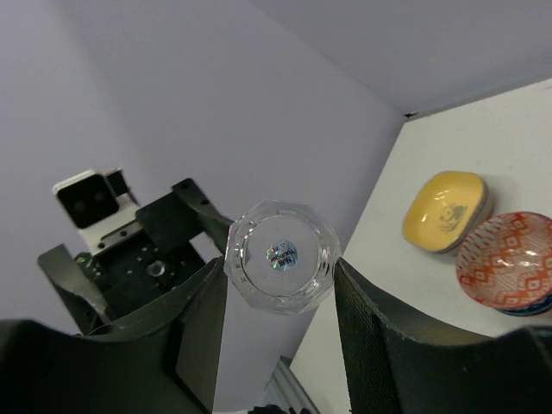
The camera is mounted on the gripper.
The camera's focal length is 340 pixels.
Measured from the camera, the spot at pixel (467,132) is 0.653 m away.
The picture puts the spot at pixel (504,82) at a depth of 0.646 m.
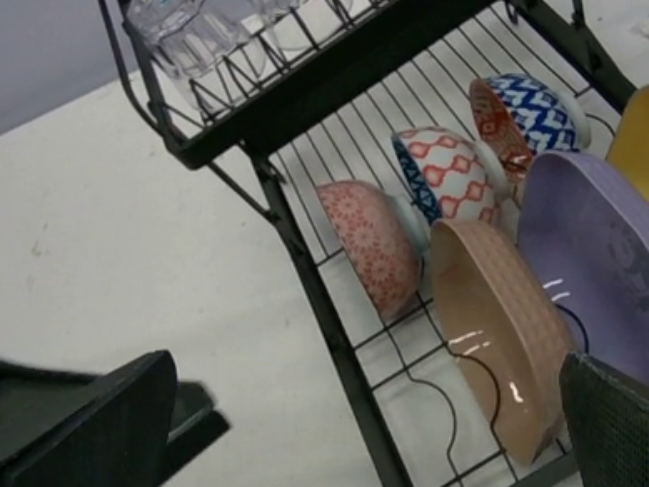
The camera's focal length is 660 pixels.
Measured from the camera, the spot at pixel (441,115) is 0.603 m away.
The picture puts the spot at pixel (422,237) at a depth of 0.477 m.
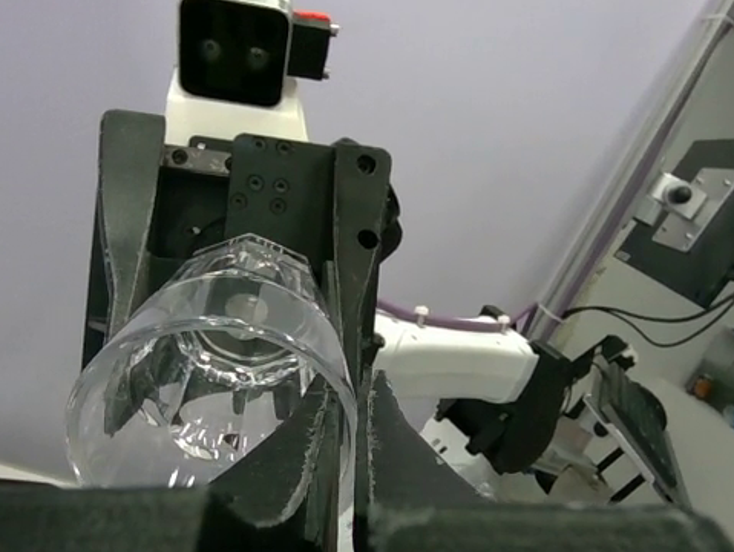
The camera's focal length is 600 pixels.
Measured from the camera, the spot at pixel (103,94) is 0.648 m away.
The picture puts the spot at pixel (647,534) at a depth of 0.034 m.
